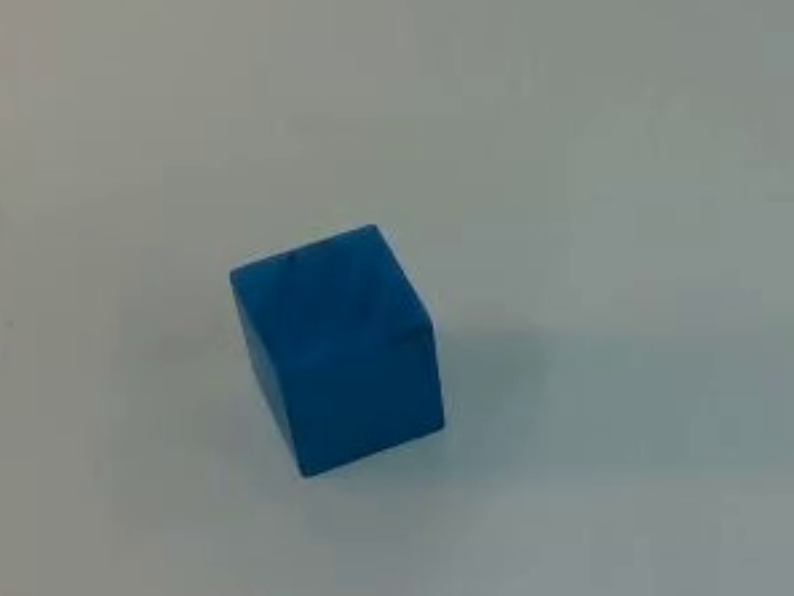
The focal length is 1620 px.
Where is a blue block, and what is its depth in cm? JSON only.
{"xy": [335, 322], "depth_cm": 48.2}
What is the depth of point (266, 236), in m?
0.584
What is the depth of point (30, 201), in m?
0.604
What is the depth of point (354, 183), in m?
0.601
